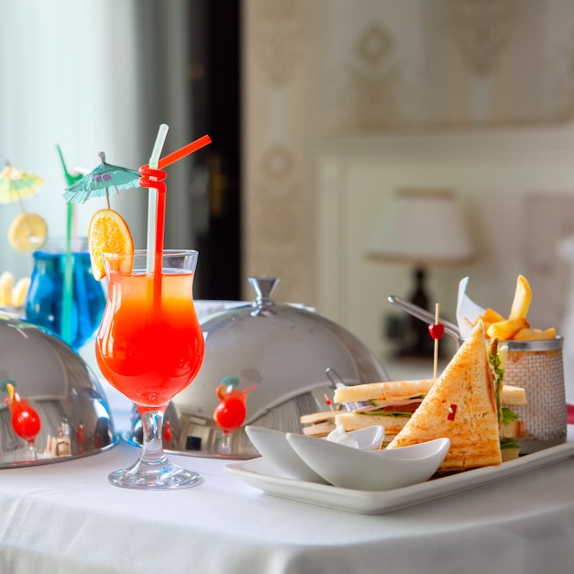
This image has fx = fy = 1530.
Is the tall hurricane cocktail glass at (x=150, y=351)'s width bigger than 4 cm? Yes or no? Yes
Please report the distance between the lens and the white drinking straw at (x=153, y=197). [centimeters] 125.7 cm
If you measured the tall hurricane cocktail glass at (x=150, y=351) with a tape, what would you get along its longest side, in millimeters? 197 mm
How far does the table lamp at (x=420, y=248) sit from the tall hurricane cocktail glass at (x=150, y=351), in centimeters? 246.8 cm
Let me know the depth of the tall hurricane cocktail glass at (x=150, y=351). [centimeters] 126.8 cm
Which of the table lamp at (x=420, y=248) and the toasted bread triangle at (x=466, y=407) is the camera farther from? The table lamp
